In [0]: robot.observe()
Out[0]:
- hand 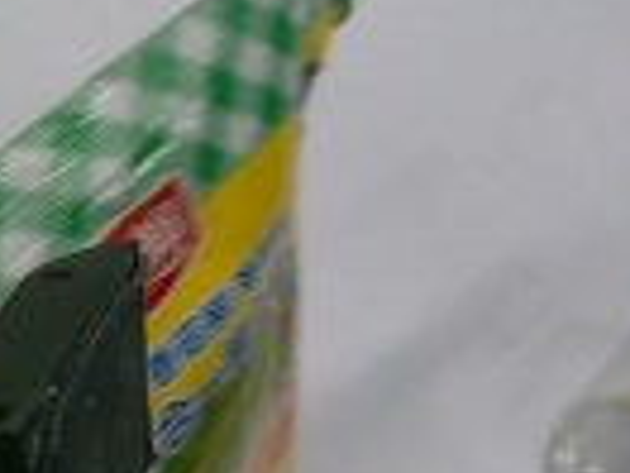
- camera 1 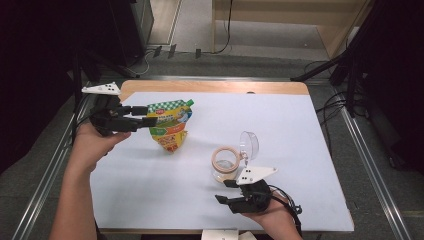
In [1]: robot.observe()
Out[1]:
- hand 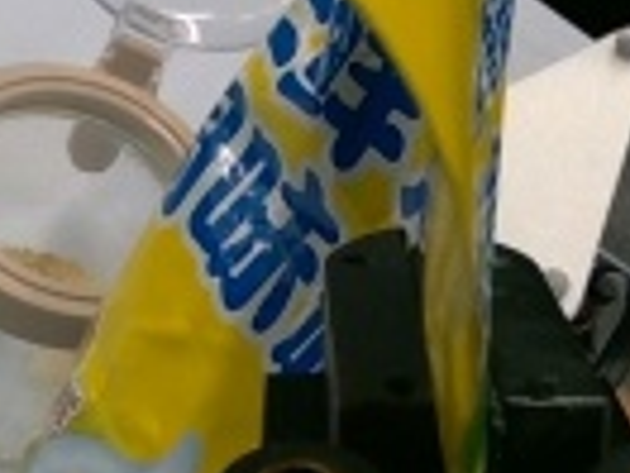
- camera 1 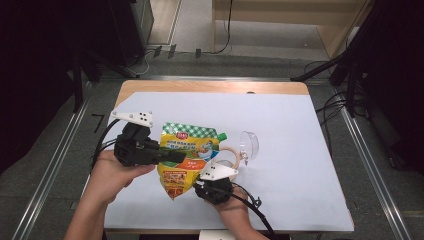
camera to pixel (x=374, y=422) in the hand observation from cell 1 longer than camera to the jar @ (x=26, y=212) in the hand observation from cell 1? No.
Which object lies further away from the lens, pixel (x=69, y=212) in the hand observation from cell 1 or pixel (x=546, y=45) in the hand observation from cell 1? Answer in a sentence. That's pixel (x=546, y=45) in the hand observation from cell 1.
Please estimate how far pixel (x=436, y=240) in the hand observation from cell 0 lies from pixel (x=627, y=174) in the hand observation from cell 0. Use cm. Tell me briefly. About 11.3 cm.
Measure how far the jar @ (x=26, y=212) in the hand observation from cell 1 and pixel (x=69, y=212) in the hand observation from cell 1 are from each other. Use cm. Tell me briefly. Somewhere around 1.5 cm.
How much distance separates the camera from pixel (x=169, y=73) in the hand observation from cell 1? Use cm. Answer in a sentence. The depth is 42.5 cm.
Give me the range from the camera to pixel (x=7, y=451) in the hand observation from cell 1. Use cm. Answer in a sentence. That's 31.1 cm.
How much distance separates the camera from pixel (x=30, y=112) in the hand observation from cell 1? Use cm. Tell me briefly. Approximately 28.3 cm.
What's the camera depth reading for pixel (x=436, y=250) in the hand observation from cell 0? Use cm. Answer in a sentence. That's 40.8 cm.
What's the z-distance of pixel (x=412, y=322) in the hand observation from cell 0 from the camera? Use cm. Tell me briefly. Approximately 38.2 cm.
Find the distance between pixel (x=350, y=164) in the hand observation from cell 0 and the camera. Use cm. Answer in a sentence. The camera is 42.5 cm from pixel (x=350, y=164) in the hand observation from cell 0.
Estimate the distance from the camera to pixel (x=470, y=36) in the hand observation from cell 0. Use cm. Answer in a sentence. Its depth is about 50.3 cm.
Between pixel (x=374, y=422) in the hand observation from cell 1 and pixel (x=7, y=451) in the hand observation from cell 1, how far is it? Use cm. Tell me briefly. Roughly 25.4 cm.
